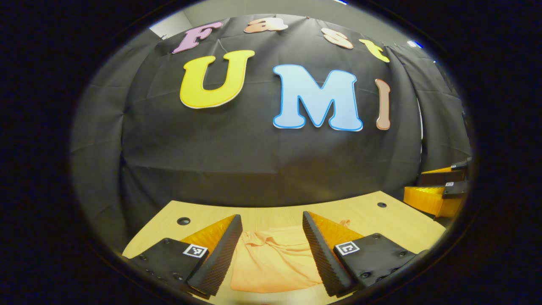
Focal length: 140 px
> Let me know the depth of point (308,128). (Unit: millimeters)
498 millimeters
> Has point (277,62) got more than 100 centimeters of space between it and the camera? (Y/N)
N
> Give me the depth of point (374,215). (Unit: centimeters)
39.0 centimeters
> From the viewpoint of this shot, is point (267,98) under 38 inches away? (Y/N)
Y
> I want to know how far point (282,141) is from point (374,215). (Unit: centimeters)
53.9 centimeters
